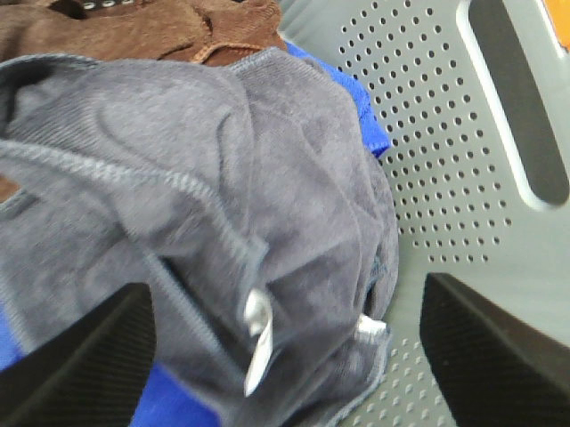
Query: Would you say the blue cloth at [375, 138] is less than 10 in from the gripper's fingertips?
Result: yes
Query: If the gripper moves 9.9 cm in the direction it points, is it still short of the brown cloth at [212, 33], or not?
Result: yes
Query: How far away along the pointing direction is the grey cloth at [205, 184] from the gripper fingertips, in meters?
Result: 0.065
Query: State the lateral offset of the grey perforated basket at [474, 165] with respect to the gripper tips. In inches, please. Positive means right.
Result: 4.4
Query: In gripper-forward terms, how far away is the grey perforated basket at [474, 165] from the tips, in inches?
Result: 5.5
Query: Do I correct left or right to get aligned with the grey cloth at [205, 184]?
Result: left
